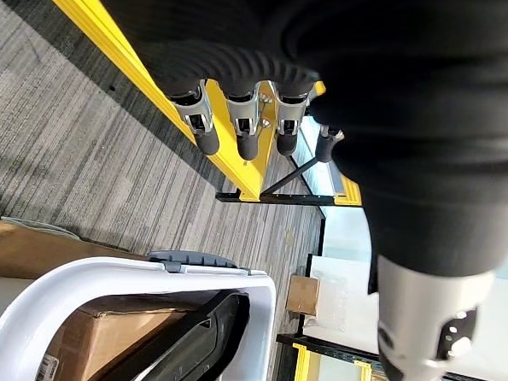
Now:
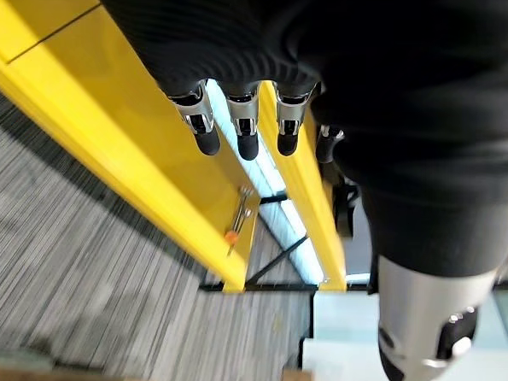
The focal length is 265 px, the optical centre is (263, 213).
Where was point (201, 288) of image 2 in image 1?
[217, 197]
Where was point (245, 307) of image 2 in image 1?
[260, 220]
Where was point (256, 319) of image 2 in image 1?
[270, 231]
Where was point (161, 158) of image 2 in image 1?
hidden
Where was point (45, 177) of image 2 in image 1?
[50, 58]
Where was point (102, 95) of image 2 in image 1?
out of view
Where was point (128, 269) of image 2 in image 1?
[145, 167]
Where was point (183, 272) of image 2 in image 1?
[200, 180]
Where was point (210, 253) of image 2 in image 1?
[226, 156]
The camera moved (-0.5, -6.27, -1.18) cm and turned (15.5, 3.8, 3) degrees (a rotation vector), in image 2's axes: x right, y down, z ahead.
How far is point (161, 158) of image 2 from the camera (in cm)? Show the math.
In image 1: hidden, so can't triangulate
Depth by eye ≈ 61.0 cm
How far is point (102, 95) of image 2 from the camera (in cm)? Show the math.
In image 1: out of view, so can't triangulate
Depth by eye ≈ 48.7 cm
